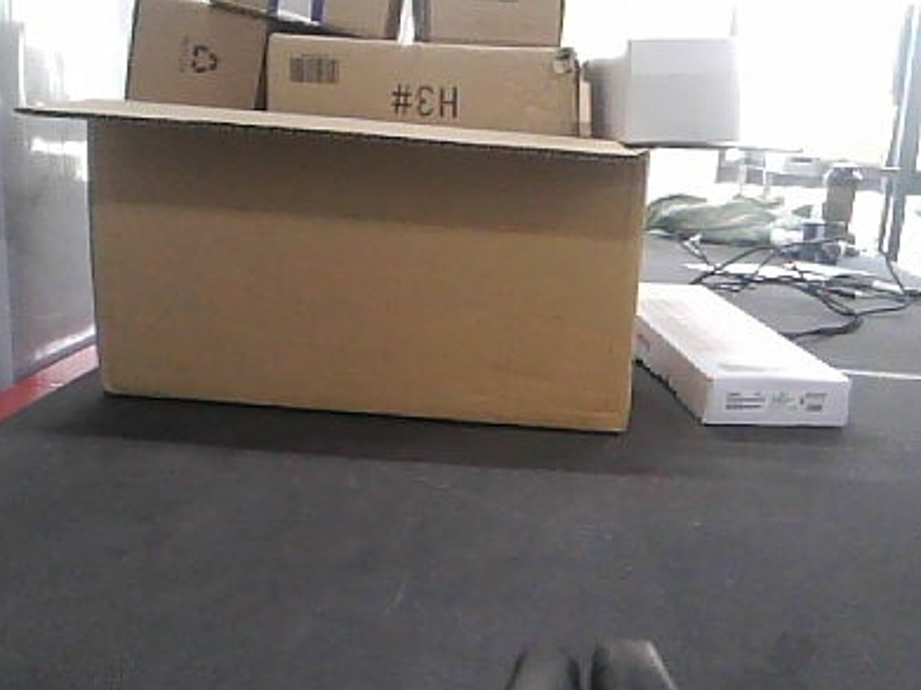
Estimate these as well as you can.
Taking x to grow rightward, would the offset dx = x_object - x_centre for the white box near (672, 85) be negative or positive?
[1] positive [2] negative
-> [1]
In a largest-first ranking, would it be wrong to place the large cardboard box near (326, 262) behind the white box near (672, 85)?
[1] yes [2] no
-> [1]
